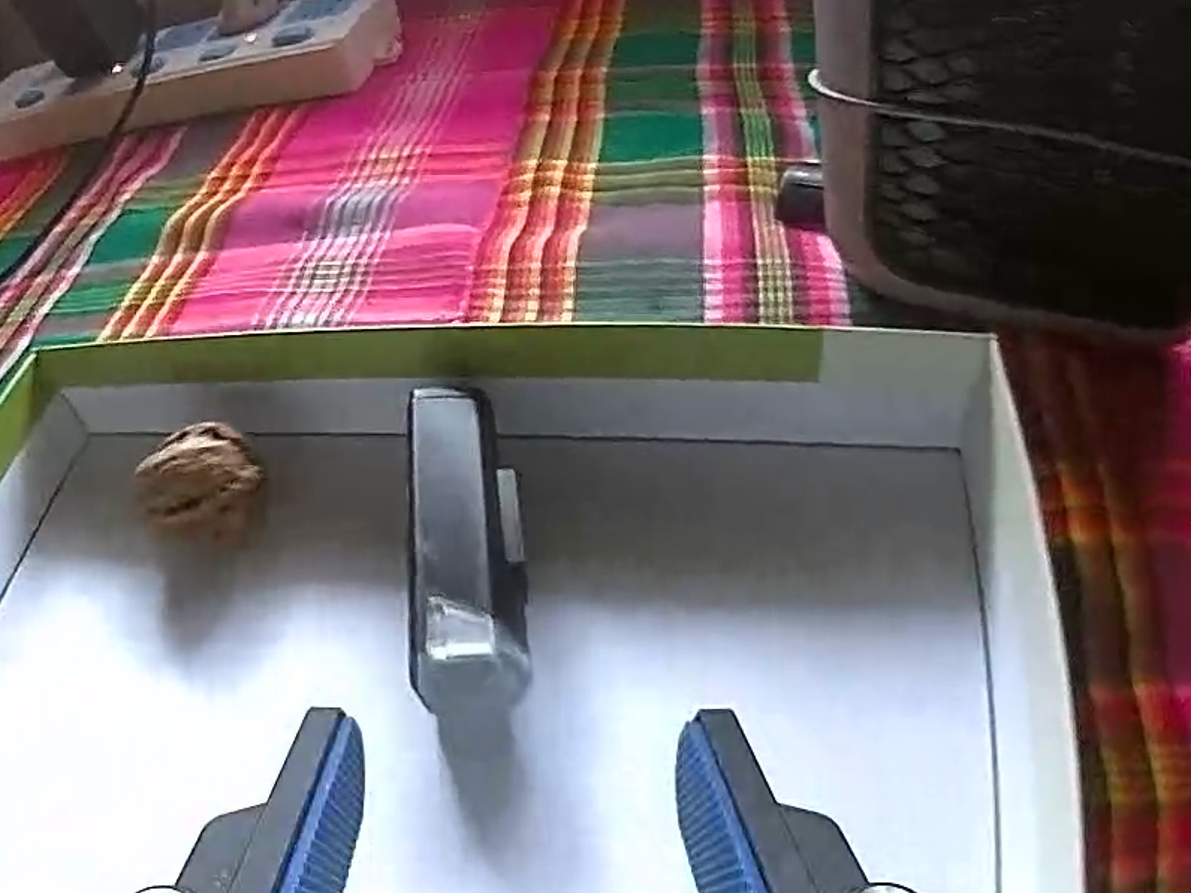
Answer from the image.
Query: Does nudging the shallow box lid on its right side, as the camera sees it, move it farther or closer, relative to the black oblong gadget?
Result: closer
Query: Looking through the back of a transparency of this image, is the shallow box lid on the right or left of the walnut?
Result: left
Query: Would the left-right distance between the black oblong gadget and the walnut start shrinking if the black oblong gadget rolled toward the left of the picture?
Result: yes
